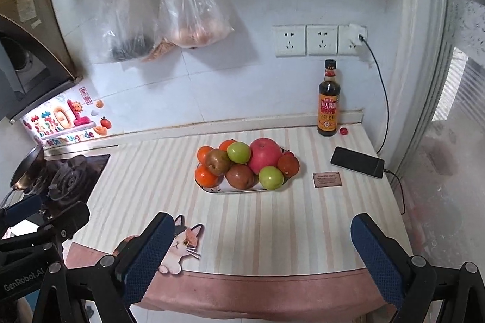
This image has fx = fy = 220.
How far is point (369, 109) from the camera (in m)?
0.682
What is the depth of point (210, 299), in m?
0.373
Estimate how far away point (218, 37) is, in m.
0.446
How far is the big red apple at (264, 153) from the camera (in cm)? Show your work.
Physical span ≈ 8.4 cm
Endpoints: (249, 160), (279, 147)
Span in pixels = √((279 − 249)² + (160 − 147)²) = 33 px
Distance from the camera = focal length × physical span / span in pixels = 220 × 8.4 / 33 = 56.0 cm
